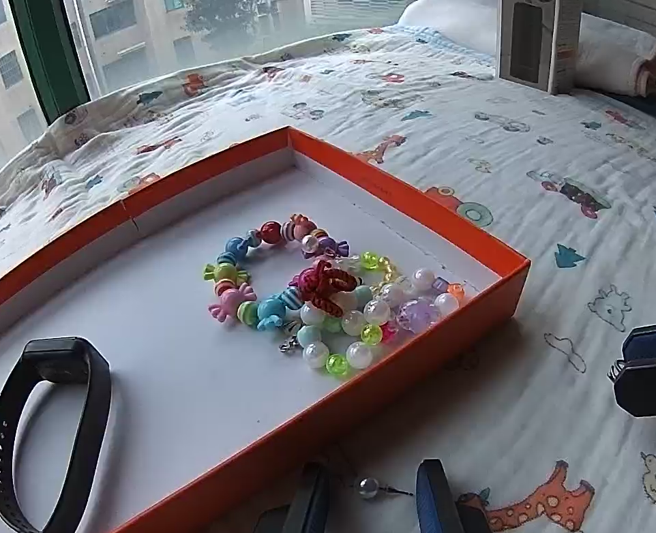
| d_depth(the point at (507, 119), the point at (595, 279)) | 16cm. |
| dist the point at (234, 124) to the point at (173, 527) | 35cm. |
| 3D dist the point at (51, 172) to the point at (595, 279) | 46cm. |
